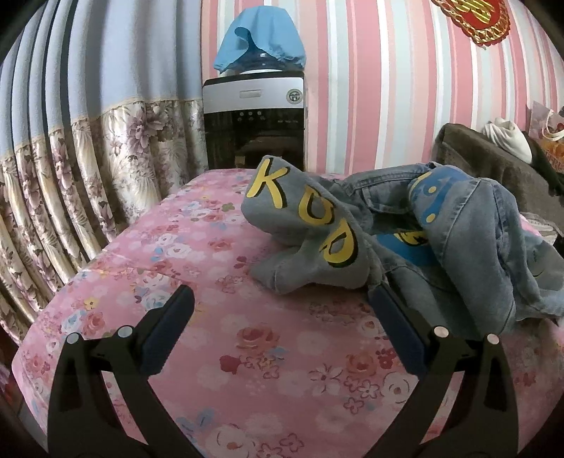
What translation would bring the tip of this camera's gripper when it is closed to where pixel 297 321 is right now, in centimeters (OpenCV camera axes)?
(1.4, 5.3, 5.6)

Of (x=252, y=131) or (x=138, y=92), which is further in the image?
(x=252, y=131)

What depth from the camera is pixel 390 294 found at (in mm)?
91

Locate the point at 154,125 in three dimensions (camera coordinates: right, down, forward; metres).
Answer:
(-0.413, -0.326, 0.566)

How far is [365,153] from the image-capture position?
93.7 cm

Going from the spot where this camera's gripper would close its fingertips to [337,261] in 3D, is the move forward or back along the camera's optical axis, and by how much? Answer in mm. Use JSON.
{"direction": "forward", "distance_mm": 20}

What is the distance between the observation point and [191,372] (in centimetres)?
13.6

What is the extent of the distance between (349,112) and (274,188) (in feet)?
2.808

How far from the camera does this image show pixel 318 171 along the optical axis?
103.3 cm

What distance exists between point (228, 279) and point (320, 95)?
0.908 meters

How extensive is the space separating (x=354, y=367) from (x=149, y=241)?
1.052 ft

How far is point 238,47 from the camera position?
23.47 inches

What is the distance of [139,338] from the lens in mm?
58

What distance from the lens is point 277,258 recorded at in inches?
9.20

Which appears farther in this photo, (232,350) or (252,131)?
(252,131)

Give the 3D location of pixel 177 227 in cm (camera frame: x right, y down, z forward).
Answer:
(-17.3, 0.3, 33.2)

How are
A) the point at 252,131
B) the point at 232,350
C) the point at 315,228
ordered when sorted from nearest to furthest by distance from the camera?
the point at 232,350 → the point at 315,228 → the point at 252,131

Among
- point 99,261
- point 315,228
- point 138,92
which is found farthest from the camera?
point 138,92

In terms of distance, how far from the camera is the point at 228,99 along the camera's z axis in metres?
0.616

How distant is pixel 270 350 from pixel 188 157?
0.822 m

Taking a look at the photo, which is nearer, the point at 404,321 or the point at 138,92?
the point at 404,321

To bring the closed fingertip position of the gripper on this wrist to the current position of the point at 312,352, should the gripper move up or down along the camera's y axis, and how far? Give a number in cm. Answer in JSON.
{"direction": "down", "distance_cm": 7.0}

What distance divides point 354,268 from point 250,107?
2.123ft

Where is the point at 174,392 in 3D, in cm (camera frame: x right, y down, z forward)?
(-8.5, 13.1, 11.7)

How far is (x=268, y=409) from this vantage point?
115 millimetres

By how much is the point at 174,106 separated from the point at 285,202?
0.706 metres

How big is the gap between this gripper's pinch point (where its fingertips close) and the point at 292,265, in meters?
0.057
